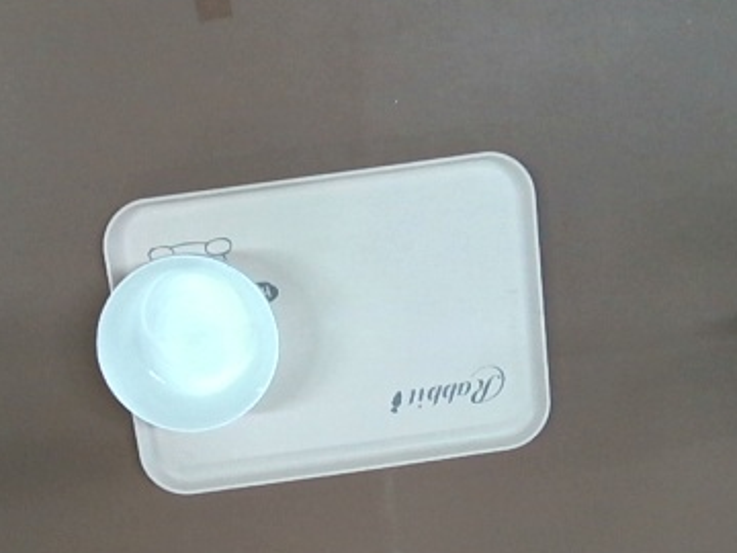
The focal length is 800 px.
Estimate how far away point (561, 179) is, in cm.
56.5
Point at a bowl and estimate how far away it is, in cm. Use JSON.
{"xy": [189, 347], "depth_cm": 56.5}
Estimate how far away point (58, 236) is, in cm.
56.4
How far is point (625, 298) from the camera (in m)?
0.582
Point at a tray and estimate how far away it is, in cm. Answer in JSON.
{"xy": [418, 277], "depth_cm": 57.5}
